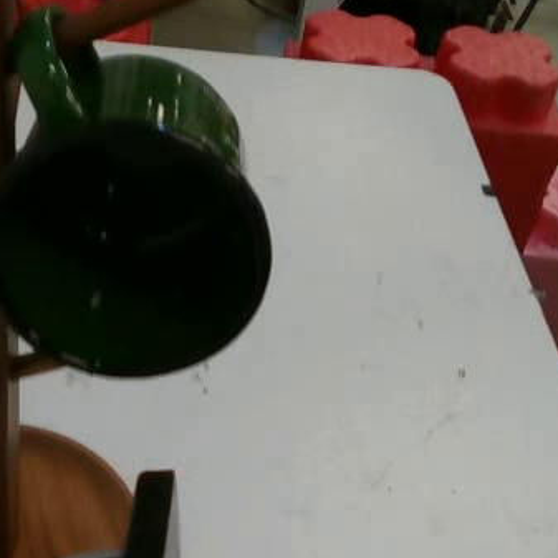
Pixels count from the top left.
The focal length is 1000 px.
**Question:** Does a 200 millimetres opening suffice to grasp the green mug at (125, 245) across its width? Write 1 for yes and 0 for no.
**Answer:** 1

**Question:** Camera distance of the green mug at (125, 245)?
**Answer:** Roughly 38.4 centimetres from the viewpoint.

